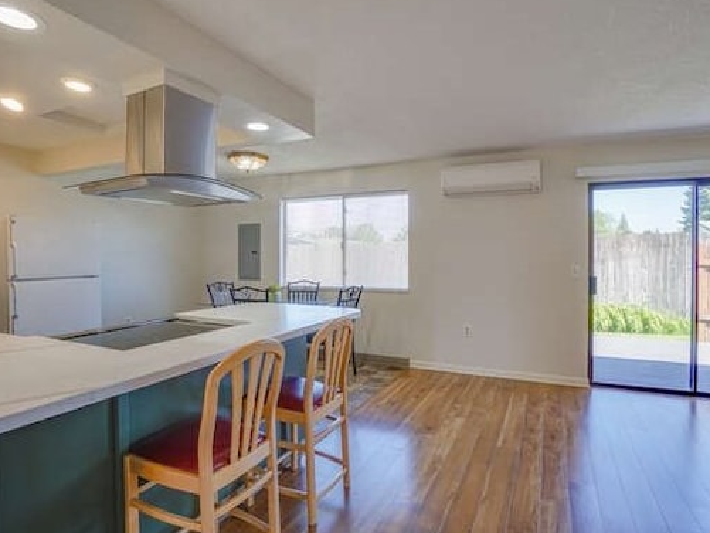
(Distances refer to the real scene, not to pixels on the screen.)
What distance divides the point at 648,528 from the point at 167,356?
2325mm

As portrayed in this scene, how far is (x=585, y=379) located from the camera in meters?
4.15

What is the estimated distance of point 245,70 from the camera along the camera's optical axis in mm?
2450

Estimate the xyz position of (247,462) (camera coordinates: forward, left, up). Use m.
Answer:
(1.62, 0.40, -0.74)

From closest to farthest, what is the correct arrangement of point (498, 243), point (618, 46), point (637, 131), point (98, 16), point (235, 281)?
point (98, 16)
point (618, 46)
point (637, 131)
point (498, 243)
point (235, 281)

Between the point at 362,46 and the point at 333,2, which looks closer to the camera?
the point at 333,2

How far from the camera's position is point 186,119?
88.1 inches

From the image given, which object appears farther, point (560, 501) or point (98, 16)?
point (560, 501)

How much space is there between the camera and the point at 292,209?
585cm

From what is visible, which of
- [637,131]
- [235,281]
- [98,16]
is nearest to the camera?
[98,16]

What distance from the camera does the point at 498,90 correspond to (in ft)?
9.25

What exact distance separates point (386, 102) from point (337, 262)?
2710 mm

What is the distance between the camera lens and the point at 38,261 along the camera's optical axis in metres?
3.82

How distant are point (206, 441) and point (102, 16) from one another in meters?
1.66

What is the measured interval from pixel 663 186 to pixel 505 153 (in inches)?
59.0

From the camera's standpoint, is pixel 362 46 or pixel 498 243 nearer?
pixel 362 46

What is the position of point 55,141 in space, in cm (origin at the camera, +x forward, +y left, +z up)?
(403, 273, 115)

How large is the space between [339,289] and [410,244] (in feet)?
3.51

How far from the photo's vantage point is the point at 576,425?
3190 millimetres

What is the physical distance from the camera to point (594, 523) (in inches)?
79.3

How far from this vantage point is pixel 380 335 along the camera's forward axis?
517cm

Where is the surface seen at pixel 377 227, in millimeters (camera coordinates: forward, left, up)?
(5267, -288, 480)

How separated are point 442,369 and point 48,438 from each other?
13.0 ft
